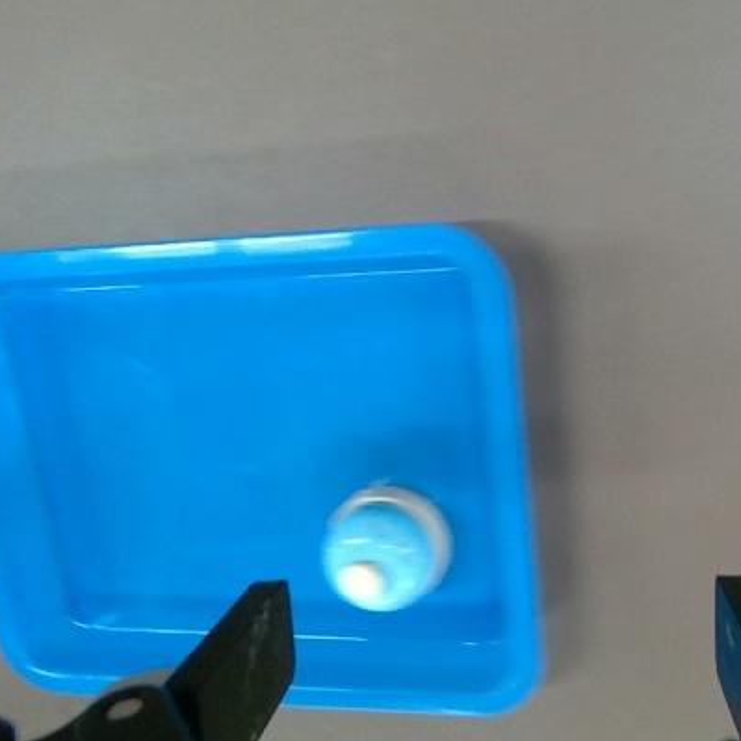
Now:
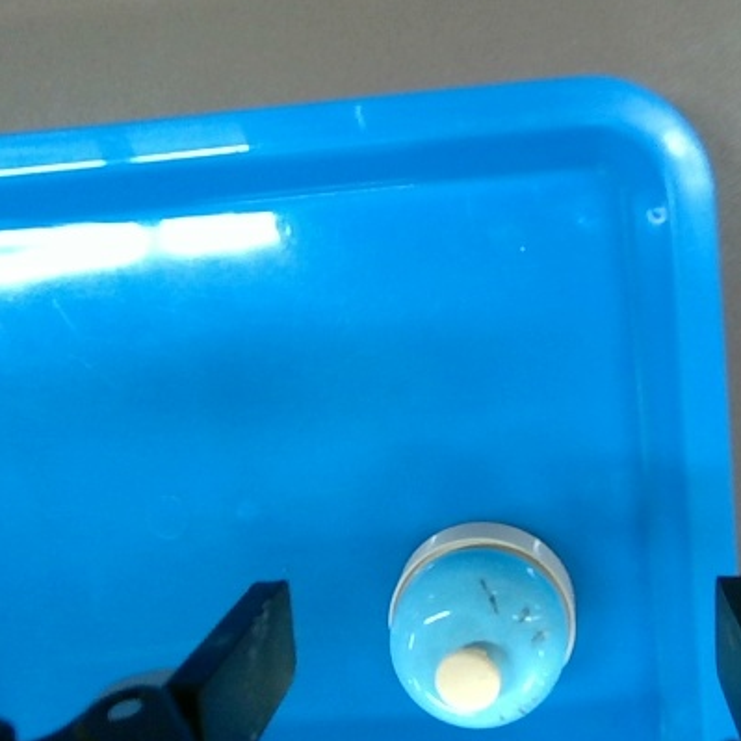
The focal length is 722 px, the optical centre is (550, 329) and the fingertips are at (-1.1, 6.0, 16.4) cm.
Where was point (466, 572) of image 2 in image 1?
[367, 518]
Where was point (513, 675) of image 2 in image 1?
[390, 582]
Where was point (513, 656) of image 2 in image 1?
[390, 570]
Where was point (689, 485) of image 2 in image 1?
[499, 461]
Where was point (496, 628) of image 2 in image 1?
[379, 553]
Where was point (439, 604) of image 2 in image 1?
[350, 535]
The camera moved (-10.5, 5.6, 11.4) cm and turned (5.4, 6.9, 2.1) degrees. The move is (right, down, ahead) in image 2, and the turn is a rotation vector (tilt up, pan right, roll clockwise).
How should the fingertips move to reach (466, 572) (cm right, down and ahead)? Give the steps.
Same point in image 1: (367, 518)
Lens distortion: small
Corrected for the turn = (367, 518) rotated by (-5.4, -6.9, -2.1) degrees = (273, 611)
Disparity in x = 273 - 466 = -193 px
Pixels from centre = 273 - 550 = -277 px
Depth = (focal length * move right - pixels from centre * move ahead) / disparity = (722 * (-10.5) - (-277) * 11.4) / (-193) = (-7581 - (-3157.8)) / (-193) = -4423.2 / (-193) = 22.9 cm
Right of the camera = (x - centre x) * depth / focal length = (466 - 550) * 22.9 / 722 = -2.7 cm
Down from the camera = (y - centre y) * depth / focal length = (572 - 329) * 22.9 / 722 = 7.7 cm
Offset = (right, down, depth) - fingertips = (-2.7, 7.7, 22.9) - (-1.1, 6.0, 16.4) = (-1.6, 1.7, 6.5) cm
Would the fingertips close on that exact spot? no
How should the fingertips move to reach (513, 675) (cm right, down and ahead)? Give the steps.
Same point in image 1: (390, 582)
Lens distortion: small
Corrected for the turn = (390, 582) rotated by (-5.4, -6.9, -2.1) degrees = (299, 680)
Disparity in x = 299 - 513 = -214 px
Pixels from centre = 299 - 550 = -251 px
Depth = (focal length * move right - pixels from centre * move ahead) / disparity = (722 * (-10.5) - (-251) * 11.4) / (-214) = (-7581 - (-2861.4)) / (-214) = -4719.6 / (-214) = 22.1 cm
Right of the camera = (x - centre x) * depth / focal length = (513 - 550) * 22.1 / 722 = -1.1 cm
Down from the camera = (y - centre y) * depth / focal length = (675 - 329) * 22.1 / 722 = 10.6 cm
Offset = (right, down, depth) - fingertips = (-1.1, 10.6, 22.1) - (-1.1, 6.0, 16.4) = (0.0, 4.6, 5.7) cm
Would the fingertips close on that exact spot? no
